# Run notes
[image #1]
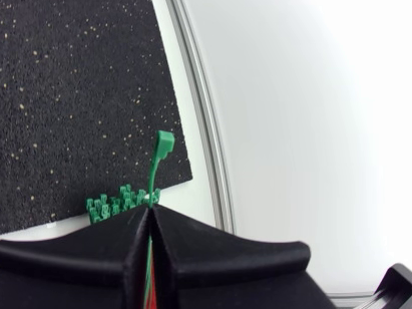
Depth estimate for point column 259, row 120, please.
21.0 inches
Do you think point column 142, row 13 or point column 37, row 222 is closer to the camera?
point column 37, row 222
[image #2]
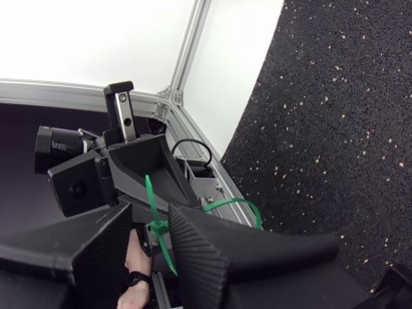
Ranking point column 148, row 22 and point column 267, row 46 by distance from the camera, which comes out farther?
point column 148, row 22
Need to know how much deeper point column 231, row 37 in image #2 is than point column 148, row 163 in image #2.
14.3 inches
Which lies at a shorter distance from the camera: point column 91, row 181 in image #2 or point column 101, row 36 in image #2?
point column 91, row 181 in image #2
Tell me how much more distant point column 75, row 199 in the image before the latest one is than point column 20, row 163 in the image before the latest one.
2.4 inches
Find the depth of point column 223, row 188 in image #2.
18.6 inches
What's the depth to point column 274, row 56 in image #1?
19.1 inches
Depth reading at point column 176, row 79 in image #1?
20.8 inches
